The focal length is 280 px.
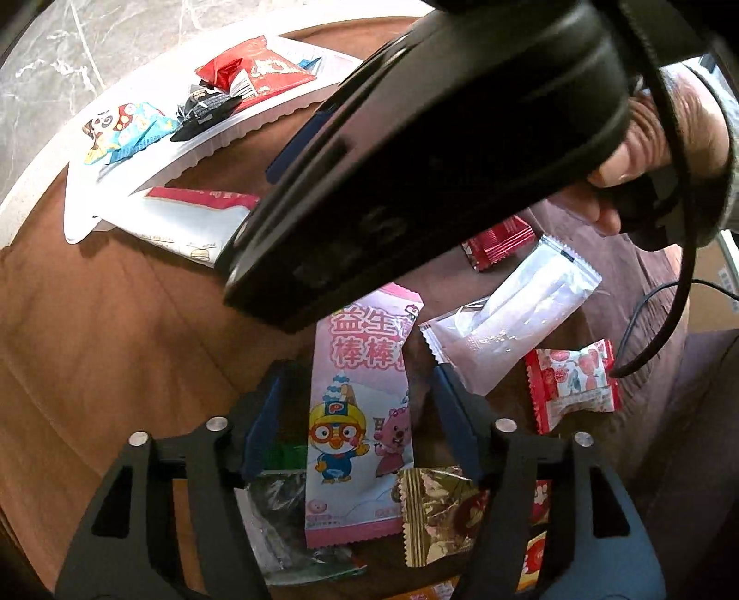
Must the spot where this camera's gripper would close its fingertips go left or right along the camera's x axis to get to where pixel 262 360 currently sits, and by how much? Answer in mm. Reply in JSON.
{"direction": "left", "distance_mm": 49}

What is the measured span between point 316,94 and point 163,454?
0.270m

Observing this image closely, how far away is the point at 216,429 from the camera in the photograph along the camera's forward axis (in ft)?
0.239

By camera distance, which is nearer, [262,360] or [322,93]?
[262,360]

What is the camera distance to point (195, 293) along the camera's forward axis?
0.134 meters

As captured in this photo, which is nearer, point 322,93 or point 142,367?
point 142,367

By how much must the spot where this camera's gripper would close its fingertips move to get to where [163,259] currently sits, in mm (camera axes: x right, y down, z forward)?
(-123, -60, 12)

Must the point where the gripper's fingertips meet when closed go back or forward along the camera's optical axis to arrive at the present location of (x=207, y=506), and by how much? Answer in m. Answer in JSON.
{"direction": "back", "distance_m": 0.084}

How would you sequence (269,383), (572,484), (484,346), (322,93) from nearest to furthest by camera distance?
(572,484), (269,383), (484,346), (322,93)

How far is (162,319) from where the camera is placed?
0.125 metres

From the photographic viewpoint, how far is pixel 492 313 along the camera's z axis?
0.149 meters

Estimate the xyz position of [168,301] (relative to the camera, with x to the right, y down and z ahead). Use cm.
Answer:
(-10.7, 0.1, 13.0)

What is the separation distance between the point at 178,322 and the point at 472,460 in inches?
5.71

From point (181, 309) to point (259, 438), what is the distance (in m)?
0.089

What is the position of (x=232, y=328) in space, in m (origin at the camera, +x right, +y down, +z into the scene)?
(-0.066, 0.014, 0.132)

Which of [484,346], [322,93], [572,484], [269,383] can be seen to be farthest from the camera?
[322,93]

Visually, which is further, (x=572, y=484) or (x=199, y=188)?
(x=199, y=188)

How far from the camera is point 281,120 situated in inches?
7.81

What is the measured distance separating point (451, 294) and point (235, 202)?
0.144 meters

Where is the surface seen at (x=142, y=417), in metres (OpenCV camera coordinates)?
(-0.115, 0.061, 0.105)

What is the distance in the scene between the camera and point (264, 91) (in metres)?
0.181

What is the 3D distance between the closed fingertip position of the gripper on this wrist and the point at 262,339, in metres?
0.052

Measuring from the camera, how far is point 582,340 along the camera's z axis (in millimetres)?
162

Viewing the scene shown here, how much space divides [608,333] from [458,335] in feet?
0.483

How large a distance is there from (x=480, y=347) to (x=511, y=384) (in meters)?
0.035

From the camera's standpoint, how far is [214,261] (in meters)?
0.134

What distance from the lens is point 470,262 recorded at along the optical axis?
170 millimetres
